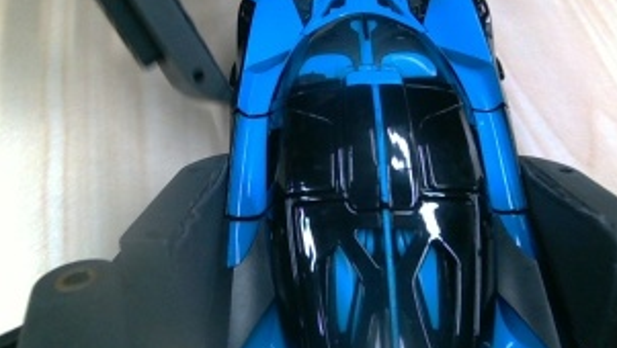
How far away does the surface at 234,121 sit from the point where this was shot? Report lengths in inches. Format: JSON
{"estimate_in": 3.6}
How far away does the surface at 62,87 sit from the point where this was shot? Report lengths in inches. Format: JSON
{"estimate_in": 5.5}
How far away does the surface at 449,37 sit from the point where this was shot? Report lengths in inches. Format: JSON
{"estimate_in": 3.7}
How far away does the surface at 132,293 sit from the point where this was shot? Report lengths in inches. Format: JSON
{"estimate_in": 2.5}
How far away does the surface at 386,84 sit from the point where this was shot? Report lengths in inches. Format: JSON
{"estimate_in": 3.3}
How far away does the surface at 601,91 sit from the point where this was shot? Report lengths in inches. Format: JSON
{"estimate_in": 5.7}
